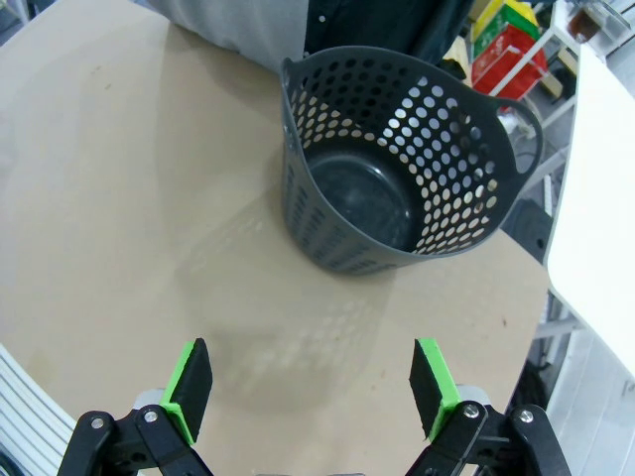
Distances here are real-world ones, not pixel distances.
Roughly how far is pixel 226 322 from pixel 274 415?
127mm

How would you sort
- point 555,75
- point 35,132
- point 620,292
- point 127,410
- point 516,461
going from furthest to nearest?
point 555,75
point 620,292
point 35,132
point 127,410
point 516,461

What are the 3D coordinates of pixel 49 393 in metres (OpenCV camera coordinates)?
(-0.343, 0.186, 0.339)

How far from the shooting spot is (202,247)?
440 mm

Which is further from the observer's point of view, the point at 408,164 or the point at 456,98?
the point at 408,164

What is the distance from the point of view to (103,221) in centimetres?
41.9

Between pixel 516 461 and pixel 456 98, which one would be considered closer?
pixel 516 461

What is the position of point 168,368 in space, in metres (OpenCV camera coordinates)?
(-0.180, 0.145, 0.389)

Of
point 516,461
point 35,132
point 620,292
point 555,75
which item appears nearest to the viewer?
point 516,461

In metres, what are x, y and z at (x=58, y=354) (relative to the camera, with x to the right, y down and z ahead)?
(-0.330, 0.136, 0.357)

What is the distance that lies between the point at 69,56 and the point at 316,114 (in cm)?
49.1

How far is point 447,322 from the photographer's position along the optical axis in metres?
0.485

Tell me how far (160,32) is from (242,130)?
0.281m

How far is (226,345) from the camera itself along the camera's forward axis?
41.3 centimetres

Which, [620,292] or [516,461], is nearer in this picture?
[516,461]

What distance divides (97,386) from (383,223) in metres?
0.436

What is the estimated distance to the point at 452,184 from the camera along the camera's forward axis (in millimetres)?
419

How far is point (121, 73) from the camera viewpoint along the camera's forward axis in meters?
0.486

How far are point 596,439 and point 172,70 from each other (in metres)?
1.774

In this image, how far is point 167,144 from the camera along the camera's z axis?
0.468 meters

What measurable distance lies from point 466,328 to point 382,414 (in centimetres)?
17.7

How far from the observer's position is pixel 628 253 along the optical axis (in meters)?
0.644

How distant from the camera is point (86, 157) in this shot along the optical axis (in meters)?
0.436
